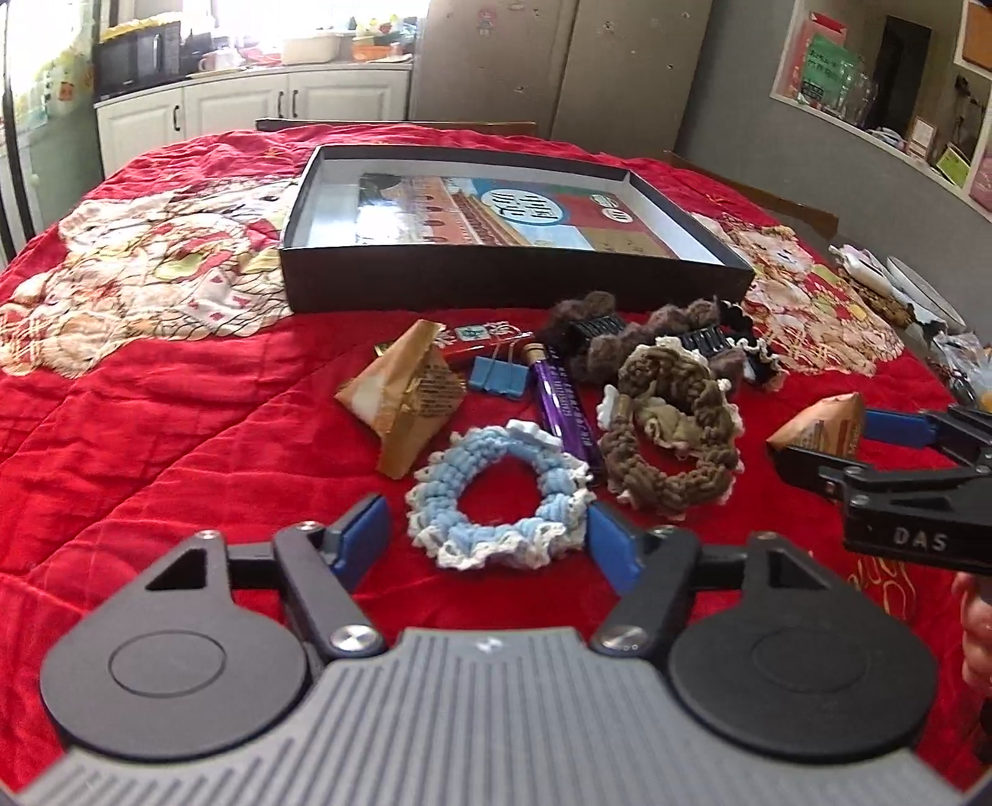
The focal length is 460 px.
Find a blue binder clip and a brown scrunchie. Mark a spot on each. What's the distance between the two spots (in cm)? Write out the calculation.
Blue binder clip: at (496, 372), depth ≈ 21.9 cm
Brown scrunchie: at (673, 427), depth ≈ 19.7 cm
Offset in the image plane ≈ 8.4 cm
Depth offset = 21.9 − 19.7 = 2.2 cm
Total distance = √(offset in the image plane² + depth offset²) = √(8.4² + 2.2²) = 8.7 cm
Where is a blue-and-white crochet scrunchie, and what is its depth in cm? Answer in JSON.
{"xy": [500, 496], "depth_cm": 17.5}
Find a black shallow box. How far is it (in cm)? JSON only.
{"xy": [496, 279], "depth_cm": 25.5}
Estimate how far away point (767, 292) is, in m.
0.366
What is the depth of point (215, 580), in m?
0.069
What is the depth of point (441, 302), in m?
0.258
